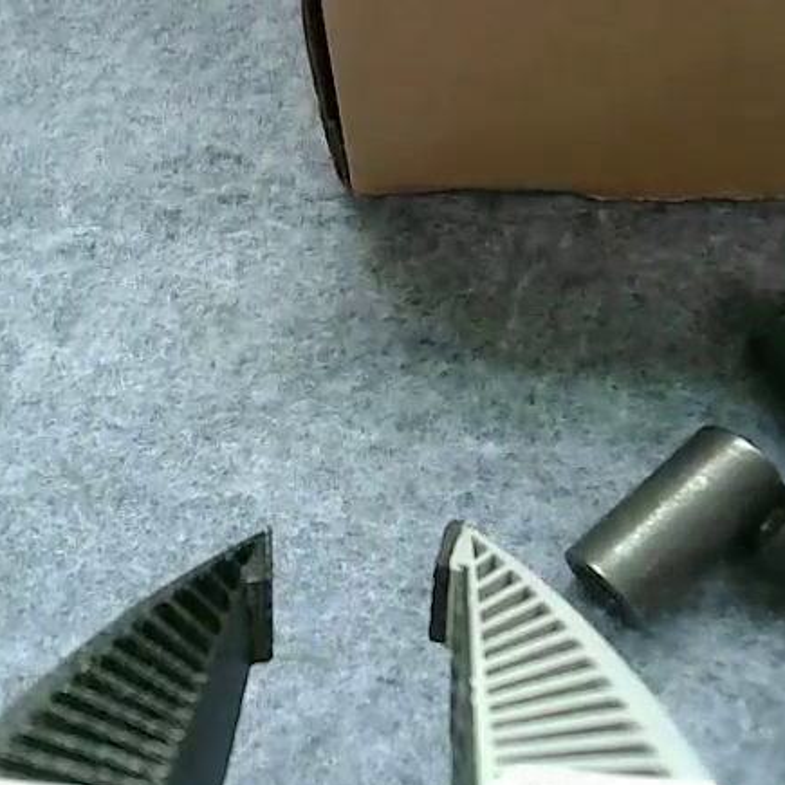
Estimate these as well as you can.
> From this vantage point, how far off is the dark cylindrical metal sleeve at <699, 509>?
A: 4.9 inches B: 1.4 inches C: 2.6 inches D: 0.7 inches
A
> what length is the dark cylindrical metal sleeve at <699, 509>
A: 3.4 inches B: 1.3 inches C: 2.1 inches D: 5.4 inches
B
